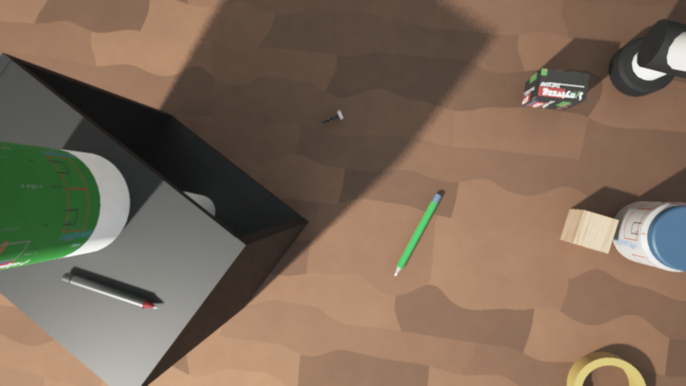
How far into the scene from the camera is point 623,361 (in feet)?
2.026

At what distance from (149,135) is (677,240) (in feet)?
2.390

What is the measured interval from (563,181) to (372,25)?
36.5 cm

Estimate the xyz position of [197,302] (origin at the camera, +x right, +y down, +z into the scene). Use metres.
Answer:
(-0.125, 0.093, 0.380)

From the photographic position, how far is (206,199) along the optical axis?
66.9 cm

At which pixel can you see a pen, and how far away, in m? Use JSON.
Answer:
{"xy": [107, 291], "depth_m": 0.380}

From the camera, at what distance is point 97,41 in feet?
2.359

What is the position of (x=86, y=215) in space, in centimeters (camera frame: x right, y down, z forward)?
(-19.2, 1.7, 33.1)

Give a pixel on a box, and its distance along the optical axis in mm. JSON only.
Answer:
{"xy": [556, 89], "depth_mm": 582}

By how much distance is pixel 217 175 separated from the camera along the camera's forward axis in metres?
0.689

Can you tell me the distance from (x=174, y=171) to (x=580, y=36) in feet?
2.107

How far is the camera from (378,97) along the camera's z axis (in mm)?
675

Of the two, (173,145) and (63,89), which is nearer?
(63,89)

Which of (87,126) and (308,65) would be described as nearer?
(87,126)

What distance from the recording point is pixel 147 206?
0.385 m

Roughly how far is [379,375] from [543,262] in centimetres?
29.8

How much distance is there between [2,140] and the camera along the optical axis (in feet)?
1.308

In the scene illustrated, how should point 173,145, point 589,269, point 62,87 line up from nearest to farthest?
point 62,87, point 589,269, point 173,145

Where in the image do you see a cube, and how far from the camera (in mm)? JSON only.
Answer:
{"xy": [589, 230], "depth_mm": 600}

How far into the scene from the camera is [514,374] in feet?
2.149
